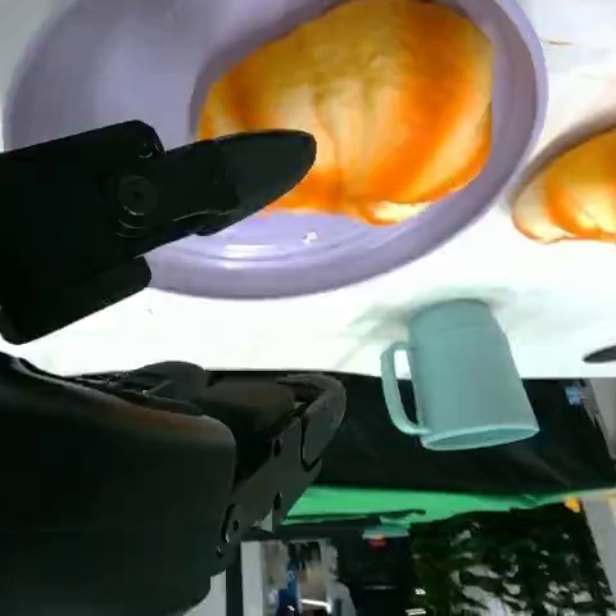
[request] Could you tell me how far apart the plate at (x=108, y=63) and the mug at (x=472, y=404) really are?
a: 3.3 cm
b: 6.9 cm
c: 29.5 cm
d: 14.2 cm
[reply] c
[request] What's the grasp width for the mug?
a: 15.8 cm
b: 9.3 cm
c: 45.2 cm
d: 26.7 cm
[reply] b
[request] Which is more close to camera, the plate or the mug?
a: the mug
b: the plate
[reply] b
